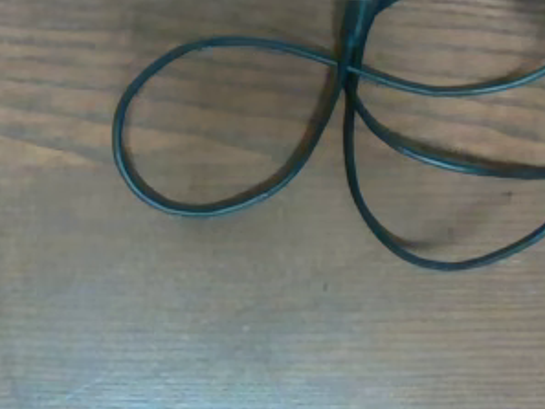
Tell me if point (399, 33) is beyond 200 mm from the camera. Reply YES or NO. YES
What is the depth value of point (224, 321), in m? About 0.292 m from the camera.
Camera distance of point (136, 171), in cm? Estimated at 29.9 cm.
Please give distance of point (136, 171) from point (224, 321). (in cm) About 8.6 cm, straight-line.
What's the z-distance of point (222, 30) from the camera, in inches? It's roughly 12.4 in from the lens.
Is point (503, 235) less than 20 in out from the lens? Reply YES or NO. YES
